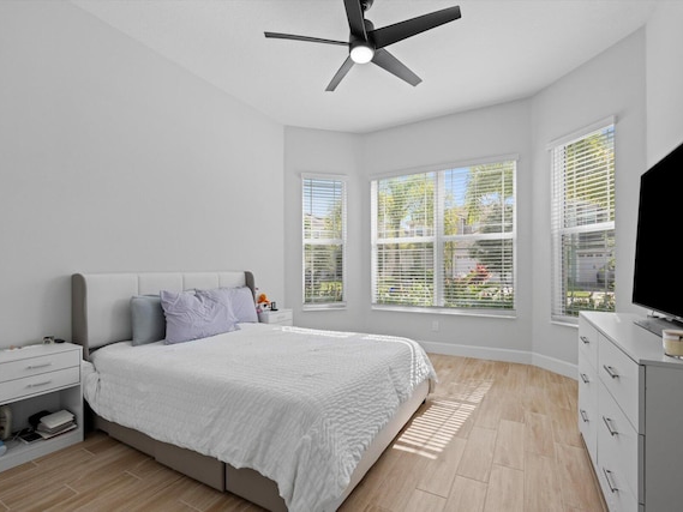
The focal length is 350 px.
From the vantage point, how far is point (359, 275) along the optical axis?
195 inches

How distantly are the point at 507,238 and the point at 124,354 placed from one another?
12.8 feet

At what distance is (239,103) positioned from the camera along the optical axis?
401cm

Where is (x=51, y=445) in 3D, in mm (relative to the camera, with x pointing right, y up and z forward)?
(-1774, -1160, 2163)

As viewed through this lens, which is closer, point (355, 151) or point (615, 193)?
point (615, 193)

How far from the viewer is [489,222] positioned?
4143 mm

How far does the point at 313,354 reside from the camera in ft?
7.42

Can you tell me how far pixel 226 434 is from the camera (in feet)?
5.41

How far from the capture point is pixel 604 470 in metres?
1.58

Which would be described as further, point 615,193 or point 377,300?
point 377,300

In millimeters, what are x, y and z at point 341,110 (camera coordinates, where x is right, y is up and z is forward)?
(5, 1777, 4243)

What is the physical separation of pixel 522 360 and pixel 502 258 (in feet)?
3.88

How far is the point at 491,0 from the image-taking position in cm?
242

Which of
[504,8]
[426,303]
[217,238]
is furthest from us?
[426,303]

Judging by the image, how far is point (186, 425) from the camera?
1797mm

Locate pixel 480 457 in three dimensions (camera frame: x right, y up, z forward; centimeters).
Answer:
(84, -121, 206)

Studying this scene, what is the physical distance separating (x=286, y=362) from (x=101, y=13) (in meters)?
2.93

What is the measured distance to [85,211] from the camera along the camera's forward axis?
263 centimetres

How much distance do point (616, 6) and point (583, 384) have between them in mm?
2699

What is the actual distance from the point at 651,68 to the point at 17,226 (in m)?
4.61

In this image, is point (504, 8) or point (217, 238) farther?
point (217, 238)

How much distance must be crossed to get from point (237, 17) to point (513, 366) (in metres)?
4.23

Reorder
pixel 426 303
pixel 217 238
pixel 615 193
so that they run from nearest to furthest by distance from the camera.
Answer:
1. pixel 615 193
2. pixel 217 238
3. pixel 426 303
